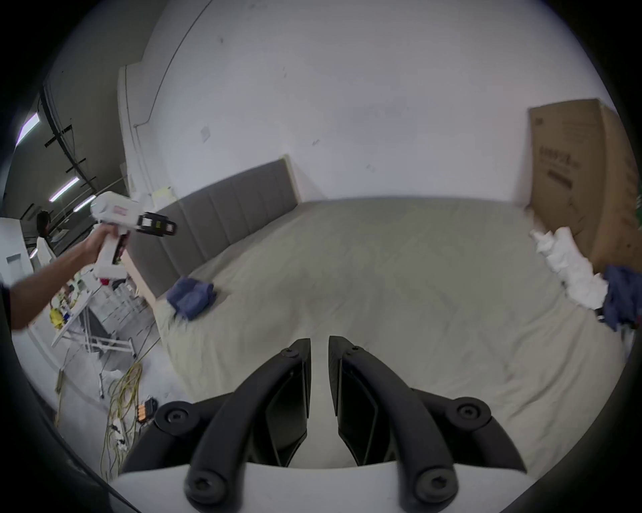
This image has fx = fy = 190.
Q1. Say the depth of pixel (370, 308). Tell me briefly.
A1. Estimated at 38.7 cm.

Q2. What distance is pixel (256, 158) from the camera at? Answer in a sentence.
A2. I'd estimate 142.2 cm.

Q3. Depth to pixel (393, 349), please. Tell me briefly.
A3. Maybe 29.0 cm.

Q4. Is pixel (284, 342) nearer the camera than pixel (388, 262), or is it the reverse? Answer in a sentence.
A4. Pretty sure it's pixel (284, 342).

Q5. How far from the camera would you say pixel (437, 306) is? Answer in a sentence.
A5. I'd say 33.4 cm.

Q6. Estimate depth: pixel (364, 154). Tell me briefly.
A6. 97.1 cm, roughly.

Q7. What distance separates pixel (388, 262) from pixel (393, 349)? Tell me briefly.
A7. Close to 26.4 cm.

